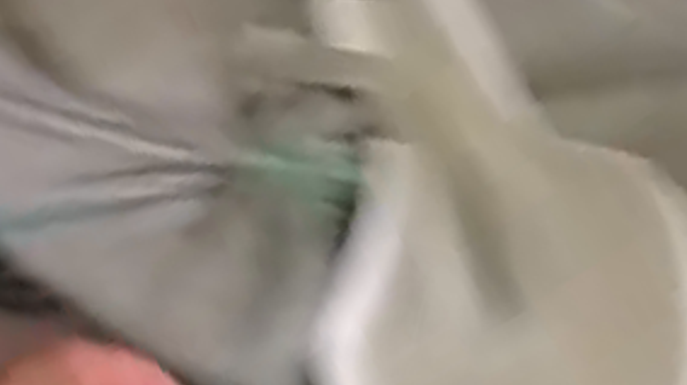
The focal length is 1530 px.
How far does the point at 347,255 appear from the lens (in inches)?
25.03

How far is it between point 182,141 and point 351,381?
122 mm

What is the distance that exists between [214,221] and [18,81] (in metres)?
0.100

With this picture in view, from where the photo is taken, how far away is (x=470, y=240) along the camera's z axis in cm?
60.8

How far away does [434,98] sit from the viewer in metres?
0.623

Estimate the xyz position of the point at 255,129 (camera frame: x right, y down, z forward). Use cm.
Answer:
(-3.7, -2.6, 64.2)

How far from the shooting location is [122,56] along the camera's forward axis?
586 mm

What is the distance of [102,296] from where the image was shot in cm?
62.8

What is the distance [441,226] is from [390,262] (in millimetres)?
27

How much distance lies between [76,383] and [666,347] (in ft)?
0.694

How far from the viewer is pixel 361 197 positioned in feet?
2.111

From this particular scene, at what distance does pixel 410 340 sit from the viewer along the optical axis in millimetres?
614

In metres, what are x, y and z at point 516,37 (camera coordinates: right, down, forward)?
(0.081, -0.073, 0.727)

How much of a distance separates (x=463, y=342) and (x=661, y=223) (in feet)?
0.294

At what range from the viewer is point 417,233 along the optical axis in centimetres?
62.7

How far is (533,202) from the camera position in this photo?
59.4cm

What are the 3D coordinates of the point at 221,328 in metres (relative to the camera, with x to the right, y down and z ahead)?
(-0.051, 0.056, 0.633)

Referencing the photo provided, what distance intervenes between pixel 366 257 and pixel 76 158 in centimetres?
12.7
